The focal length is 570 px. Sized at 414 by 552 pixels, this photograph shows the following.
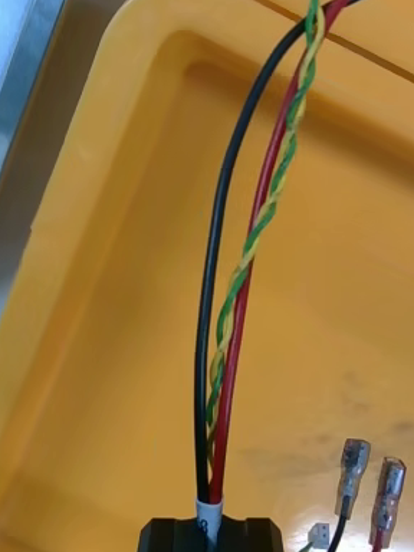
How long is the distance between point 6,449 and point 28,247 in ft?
0.345

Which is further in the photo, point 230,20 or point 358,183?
point 358,183

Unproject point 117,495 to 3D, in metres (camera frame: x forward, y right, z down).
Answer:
(0.295, -0.046, 0.113)

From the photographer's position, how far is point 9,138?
0.213 m

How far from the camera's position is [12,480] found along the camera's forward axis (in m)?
0.295

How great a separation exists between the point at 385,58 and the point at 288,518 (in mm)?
229

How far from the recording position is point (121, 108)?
17.2 centimetres

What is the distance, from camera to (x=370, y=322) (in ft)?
0.844

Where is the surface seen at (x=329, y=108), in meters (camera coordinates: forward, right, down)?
(0.189, 0.042, -0.057)

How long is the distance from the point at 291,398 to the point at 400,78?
159 millimetres

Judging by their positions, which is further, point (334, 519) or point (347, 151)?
point (334, 519)

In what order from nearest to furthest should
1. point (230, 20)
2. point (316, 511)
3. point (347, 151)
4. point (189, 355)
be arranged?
point (230, 20), point (347, 151), point (189, 355), point (316, 511)

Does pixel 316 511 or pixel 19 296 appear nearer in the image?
pixel 19 296

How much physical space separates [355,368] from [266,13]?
0.545 ft

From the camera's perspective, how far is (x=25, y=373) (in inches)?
8.02

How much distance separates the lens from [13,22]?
218 mm

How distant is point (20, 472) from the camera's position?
294mm

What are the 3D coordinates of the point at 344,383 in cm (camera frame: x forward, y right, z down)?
(26.7, 6.5, 5.0)

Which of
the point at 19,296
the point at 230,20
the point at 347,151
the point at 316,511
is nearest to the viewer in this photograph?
the point at 230,20

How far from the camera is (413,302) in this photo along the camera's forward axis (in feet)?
0.830

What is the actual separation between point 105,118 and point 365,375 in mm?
169

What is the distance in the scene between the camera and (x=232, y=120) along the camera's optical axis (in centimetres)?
23.4

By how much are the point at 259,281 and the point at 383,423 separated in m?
0.094
